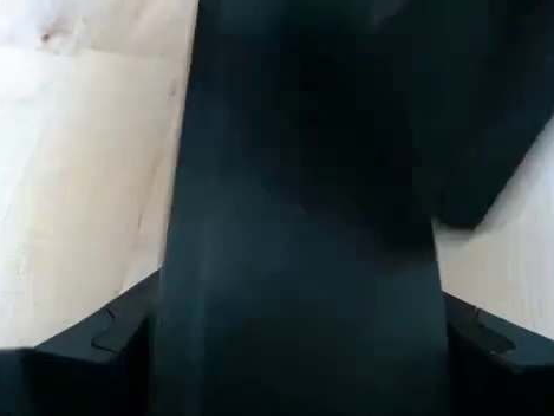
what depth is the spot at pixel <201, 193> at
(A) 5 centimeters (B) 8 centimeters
B
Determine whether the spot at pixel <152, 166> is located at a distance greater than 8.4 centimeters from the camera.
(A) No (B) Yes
B
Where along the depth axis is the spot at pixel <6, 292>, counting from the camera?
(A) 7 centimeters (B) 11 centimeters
B
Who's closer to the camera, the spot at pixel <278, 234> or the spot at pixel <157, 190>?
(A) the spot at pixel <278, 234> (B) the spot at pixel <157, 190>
A
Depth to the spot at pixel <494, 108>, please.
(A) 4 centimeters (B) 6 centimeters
B
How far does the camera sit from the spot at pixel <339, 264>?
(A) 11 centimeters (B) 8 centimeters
B
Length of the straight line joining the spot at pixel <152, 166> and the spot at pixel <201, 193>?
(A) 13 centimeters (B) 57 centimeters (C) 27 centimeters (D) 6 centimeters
D
